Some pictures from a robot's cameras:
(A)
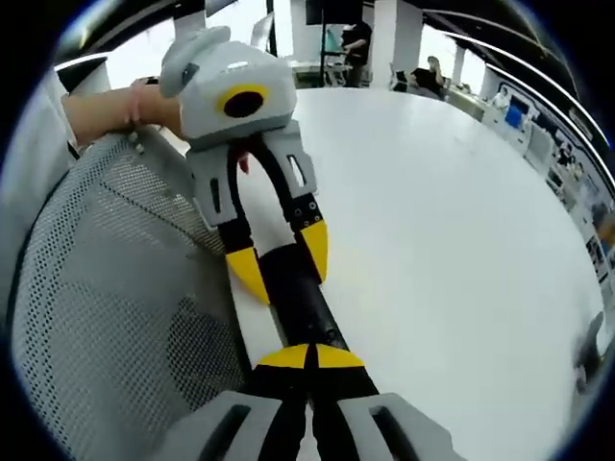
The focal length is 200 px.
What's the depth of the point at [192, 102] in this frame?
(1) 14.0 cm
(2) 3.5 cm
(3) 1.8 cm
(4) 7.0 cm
4
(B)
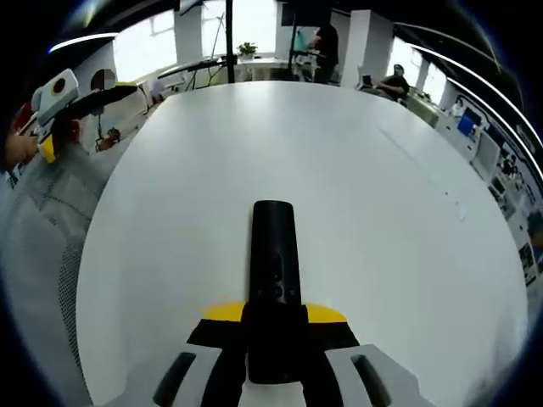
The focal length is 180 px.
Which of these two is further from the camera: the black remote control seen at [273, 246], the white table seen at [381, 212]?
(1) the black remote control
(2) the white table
2
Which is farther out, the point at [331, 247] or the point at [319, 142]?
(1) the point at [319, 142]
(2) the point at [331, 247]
1
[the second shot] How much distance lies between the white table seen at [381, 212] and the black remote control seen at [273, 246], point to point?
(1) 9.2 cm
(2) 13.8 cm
2
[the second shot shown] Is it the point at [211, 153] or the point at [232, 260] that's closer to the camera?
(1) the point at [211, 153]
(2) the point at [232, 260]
2
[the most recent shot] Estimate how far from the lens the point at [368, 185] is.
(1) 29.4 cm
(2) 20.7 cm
2
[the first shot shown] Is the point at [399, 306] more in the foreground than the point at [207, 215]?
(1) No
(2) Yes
1
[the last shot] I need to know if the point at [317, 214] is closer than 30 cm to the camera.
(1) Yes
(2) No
1
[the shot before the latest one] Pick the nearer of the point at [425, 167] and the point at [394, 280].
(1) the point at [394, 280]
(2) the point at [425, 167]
1
